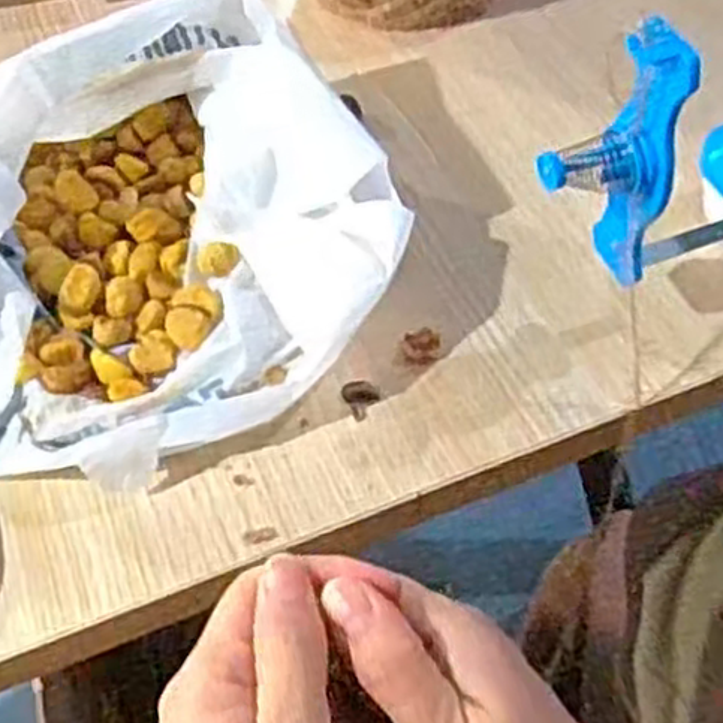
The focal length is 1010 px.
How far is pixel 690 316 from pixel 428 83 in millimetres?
215

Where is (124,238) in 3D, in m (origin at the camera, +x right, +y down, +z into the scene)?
(-0.121, -0.063, 0.510)

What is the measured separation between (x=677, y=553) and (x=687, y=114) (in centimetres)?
25.0

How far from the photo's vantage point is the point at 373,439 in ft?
1.49

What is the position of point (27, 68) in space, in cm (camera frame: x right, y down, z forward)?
(-15.7, -13.7, 45.4)

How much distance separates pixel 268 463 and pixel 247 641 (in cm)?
12.7

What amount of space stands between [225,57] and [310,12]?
156mm

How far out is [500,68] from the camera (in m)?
0.61

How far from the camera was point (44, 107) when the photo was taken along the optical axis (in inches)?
18.47

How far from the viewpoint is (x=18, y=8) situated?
67.1cm

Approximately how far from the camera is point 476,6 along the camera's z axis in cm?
62.6

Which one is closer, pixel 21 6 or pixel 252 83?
pixel 252 83

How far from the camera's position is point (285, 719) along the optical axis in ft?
1.01

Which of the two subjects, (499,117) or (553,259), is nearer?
(553,259)

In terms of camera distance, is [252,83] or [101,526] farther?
[252,83]

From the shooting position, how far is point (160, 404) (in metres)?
0.44

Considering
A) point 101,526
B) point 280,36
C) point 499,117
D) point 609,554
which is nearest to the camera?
point 101,526

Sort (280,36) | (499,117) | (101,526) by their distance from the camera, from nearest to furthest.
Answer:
(101,526) < (280,36) < (499,117)

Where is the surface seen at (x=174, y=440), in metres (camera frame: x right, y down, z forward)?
(-0.078, 0.033, 0.425)

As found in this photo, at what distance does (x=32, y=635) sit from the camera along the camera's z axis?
404 mm

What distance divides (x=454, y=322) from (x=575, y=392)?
0.07 metres

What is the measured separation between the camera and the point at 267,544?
0.42m

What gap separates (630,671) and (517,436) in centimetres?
24.8
